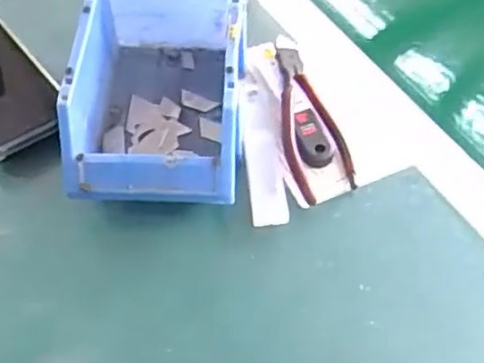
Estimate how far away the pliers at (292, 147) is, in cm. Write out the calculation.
Opposite edges: (295, 48), (352, 190)
Actual size across the line of sight ≈ 12.0 cm
Size in pixels = √((352 − 295)² + (190 − 48)²) = 153 px
Focal length ≈ 650 px
Distance from the camera = focal length × actual size ÷ size in pixels = 650 × 12.0 ÷ 153 = 51.0 cm
